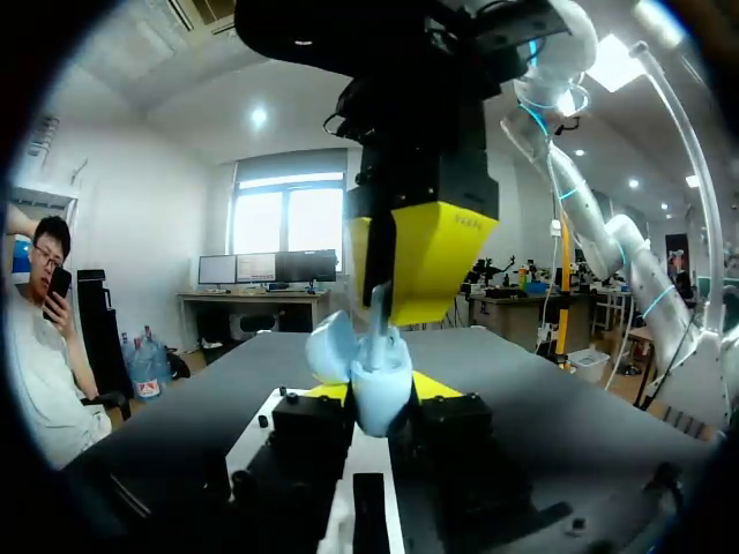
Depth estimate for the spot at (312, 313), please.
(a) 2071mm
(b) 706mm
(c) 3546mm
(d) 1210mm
a

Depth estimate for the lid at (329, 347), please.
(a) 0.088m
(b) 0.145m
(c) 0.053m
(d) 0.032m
a

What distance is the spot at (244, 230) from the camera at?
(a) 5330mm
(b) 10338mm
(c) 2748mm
c

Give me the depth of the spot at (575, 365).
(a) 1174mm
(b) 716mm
a

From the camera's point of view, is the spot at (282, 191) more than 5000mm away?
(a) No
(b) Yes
a

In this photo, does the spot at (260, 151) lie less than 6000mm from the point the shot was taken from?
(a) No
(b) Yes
b

